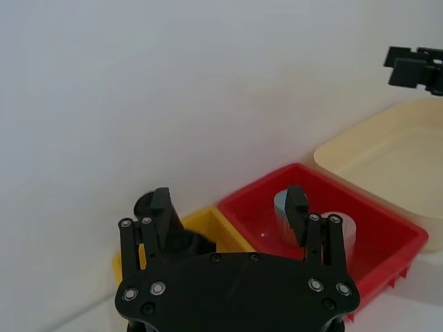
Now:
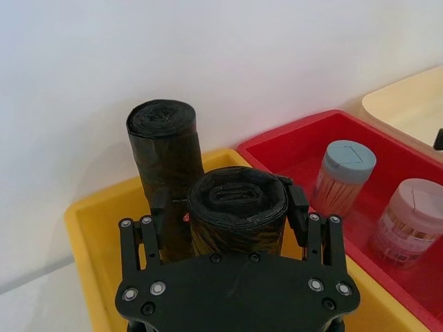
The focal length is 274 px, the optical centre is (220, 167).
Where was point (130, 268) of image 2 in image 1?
on the gripper
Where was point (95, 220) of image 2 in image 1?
hidden
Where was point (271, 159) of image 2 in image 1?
[247, 208]
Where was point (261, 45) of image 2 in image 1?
[216, 141]
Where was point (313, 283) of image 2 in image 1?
on the gripper
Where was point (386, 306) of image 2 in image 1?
hidden
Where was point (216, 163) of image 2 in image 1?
[203, 218]
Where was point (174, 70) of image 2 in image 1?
[160, 171]
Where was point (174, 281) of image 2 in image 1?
on the gripper
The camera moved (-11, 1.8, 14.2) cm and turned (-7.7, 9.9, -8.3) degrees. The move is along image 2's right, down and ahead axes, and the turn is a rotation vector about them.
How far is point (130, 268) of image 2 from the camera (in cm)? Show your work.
Same point in image 1: it moves with the camera, so can't triangulate
Depth ≈ 12.8 cm
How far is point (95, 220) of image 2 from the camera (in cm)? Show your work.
Same point in image 1: hidden, so can't triangulate
Depth ≈ 24.8 cm
